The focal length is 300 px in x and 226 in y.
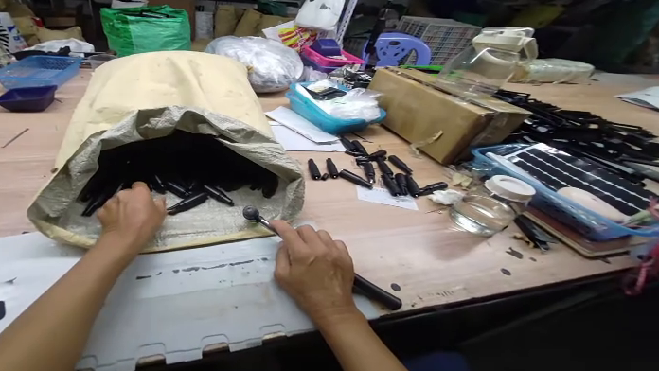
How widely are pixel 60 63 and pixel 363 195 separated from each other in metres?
1.13

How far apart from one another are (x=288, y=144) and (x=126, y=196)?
43.0 centimetres

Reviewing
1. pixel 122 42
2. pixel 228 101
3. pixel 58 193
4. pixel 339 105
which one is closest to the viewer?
pixel 58 193

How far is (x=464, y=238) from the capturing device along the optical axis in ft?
2.09

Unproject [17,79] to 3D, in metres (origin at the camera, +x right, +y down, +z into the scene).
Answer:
(-0.889, -0.377, 0.575)

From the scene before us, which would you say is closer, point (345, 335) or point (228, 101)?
point (345, 335)

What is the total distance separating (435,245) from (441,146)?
0.33 m

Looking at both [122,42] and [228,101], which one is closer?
[228,101]

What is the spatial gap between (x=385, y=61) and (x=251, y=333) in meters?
1.87

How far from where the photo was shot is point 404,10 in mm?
4108

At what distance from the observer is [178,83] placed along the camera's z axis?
485mm

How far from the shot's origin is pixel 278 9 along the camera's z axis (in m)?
3.04

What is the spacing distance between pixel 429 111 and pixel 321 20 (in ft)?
2.49

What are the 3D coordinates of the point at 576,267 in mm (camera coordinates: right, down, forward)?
(354, 146, 653)

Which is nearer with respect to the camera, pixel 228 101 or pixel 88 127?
pixel 88 127

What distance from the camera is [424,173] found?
761 mm

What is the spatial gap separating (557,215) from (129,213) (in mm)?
737

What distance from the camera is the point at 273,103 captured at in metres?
0.90

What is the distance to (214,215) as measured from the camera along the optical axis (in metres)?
0.49

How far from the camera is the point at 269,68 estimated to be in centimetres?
84.6

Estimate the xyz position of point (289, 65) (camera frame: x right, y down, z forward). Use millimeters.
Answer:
(-112, -521, 912)

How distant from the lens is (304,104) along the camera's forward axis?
809mm

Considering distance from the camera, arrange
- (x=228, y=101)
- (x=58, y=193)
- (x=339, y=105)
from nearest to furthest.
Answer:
(x=58, y=193) → (x=228, y=101) → (x=339, y=105)
